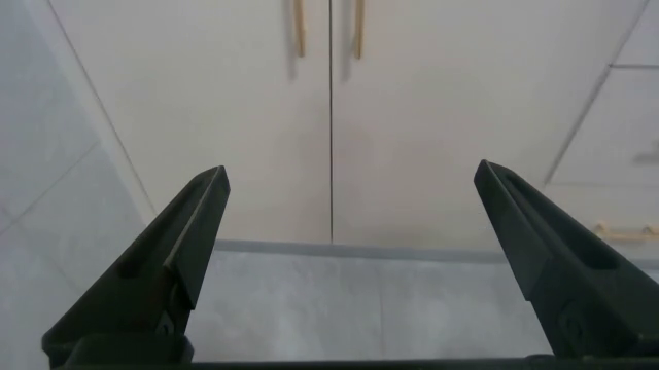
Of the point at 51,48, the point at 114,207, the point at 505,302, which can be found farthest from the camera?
the point at 505,302

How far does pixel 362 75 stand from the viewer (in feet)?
1.673

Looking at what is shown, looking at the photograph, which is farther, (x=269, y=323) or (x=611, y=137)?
(x=269, y=323)

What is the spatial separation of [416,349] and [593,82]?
0.605 meters

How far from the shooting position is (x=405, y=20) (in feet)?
1.475

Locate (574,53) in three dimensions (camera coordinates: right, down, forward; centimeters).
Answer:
(34.8, -19.0, 46.7)

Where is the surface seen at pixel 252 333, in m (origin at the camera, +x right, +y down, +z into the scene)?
(-0.172, 0.336, 0.777)

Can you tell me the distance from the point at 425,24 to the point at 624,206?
1.903 feet

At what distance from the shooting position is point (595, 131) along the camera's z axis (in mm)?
551

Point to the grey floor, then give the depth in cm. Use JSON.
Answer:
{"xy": [309, 298], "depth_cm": 84.5}

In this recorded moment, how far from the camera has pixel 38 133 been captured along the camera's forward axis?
19.71 inches

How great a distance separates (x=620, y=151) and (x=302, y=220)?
61.4 centimetres

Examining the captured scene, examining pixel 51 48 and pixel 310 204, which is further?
pixel 310 204

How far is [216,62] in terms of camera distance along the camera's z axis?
0.508 metres

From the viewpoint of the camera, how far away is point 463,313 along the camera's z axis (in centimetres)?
79.8

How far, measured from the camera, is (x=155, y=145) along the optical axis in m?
0.629

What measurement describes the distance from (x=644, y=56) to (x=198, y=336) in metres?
0.960

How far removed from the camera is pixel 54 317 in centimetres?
54.5
